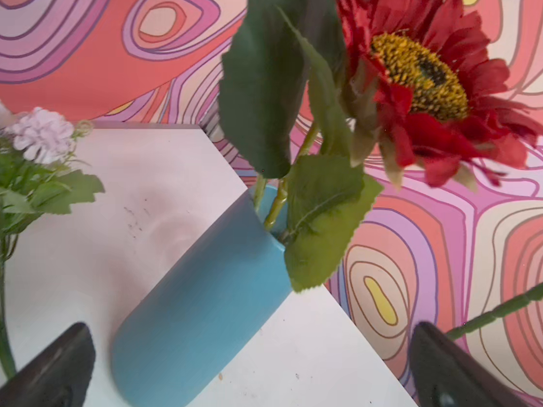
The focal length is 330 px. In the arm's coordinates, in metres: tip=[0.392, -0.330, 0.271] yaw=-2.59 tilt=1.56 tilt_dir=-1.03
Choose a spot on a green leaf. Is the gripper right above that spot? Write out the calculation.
Green leaf: pixel (331, 191)
Spot straight below the gripper: below the image
Offset right in the image: about 0.033 m
Offset up in the image: about 0.076 m
Image right, in the arm's axes = (cos(yaw), sin(yaw)) = (cos(-2.59), sin(-2.59)) = (-0.852, -0.524)
Image up, in the arm's axes = (-sin(yaw), cos(yaw)) = (0.524, -0.852)
Move = offset right * image right + offset up * image up = 0.033 * (-0.852, -0.524) + 0.076 * (0.524, -0.852) = (0.012, -0.082) m
Goal = tip + move = (0.392, -0.330) + (0.012, -0.082) = (0.404, -0.412) m
Distance to move = sqrt(0.012^2 + (-0.082)^2) = 0.083 m
Lined up (within 0.02 m)? 0.083 >= 0.02, so no
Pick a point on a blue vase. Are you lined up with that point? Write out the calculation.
Blue vase: pixel (220, 292)
Spot straight below the gripper: below the image
Offset right in the image: about 0.046 m
Offset up in the image: about 0.109 m
Image right, in the arm's axes = (cos(yaw), sin(yaw)) = (cos(-2.59), sin(-2.59)) = (-0.852, -0.524)
Image up, in the arm's axes = (-sin(yaw), cos(yaw)) = (0.524, -0.852)
Move = offset right * image right + offset up * image up = 0.046 * (-0.852, -0.524) + 0.109 * (0.524, -0.852) = (0.018, -0.117) m
Goal = tip + move = (0.392, -0.330) + (0.018, -0.117) = (0.410, -0.447) m
Distance to move = sqrt(0.018^2 + (-0.117)^2) = 0.118 m
Lined up (within 0.02 m)? 0.118 >= 0.02, so no
